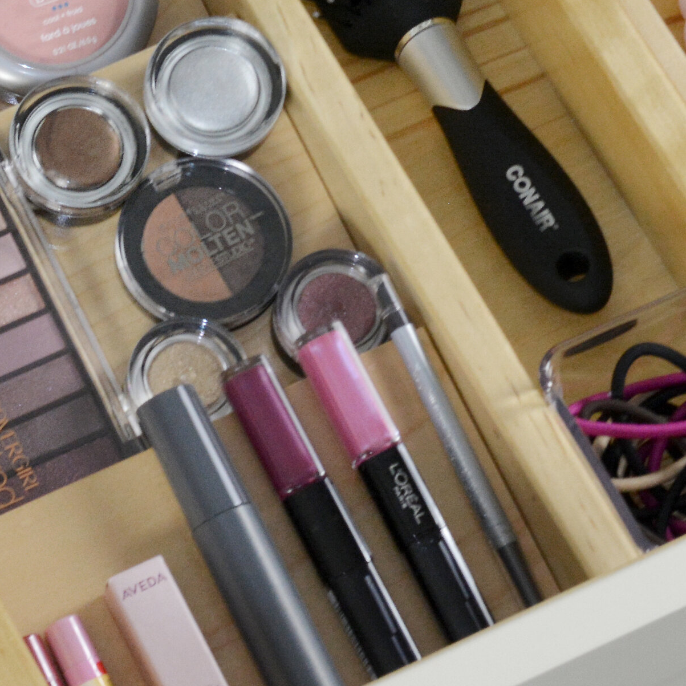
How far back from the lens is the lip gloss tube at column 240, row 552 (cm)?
I'd estimate 70.3 cm.
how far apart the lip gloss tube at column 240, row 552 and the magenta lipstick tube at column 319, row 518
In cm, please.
Approximately 3.2 cm.
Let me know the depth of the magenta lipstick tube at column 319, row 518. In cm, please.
Around 71.9 cm.
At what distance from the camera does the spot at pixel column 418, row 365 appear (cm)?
Its depth is about 73.9 cm.
